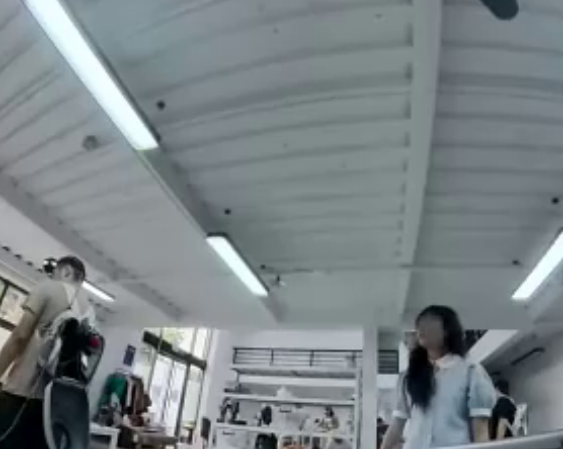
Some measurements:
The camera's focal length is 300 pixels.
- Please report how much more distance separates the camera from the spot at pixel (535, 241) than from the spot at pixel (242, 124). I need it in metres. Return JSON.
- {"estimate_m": 0.34}
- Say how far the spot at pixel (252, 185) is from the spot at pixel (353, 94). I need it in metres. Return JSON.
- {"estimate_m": 1.14}
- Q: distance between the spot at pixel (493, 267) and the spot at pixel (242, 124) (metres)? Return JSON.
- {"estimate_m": 2.94}
